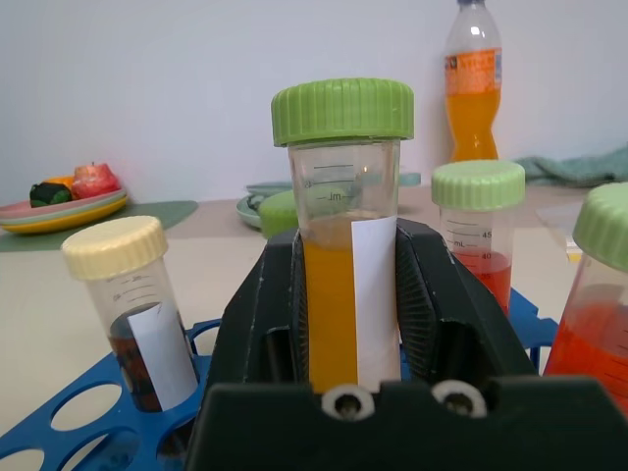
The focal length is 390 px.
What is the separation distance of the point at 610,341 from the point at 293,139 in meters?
0.098

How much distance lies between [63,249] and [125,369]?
0.163 ft

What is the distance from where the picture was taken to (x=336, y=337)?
0.301 ft

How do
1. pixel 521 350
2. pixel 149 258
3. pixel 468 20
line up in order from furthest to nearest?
pixel 468 20, pixel 149 258, pixel 521 350

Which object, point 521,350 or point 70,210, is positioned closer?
point 521,350

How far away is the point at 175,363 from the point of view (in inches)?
5.82

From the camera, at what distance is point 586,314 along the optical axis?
0.352 ft

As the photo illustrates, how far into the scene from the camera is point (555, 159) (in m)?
0.536

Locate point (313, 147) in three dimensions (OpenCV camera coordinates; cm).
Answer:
(0.1, -1.9, 8.6)

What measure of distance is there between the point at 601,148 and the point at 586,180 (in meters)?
0.079

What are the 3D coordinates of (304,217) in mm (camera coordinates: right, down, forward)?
(-1, -4, 92)

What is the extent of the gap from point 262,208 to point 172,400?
86 mm

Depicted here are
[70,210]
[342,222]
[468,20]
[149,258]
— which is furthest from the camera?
[70,210]

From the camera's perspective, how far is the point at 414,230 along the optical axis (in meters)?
0.092

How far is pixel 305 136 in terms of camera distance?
3.21 inches

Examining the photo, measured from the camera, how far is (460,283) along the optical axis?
0.071 metres

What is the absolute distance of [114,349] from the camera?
14.4 centimetres

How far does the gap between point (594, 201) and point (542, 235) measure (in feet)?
0.986

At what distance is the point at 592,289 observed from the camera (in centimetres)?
10.5

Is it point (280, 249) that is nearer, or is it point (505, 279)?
point (280, 249)

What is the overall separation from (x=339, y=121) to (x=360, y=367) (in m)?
0.057

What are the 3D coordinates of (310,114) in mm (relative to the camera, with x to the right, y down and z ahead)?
(0, -25, 80)
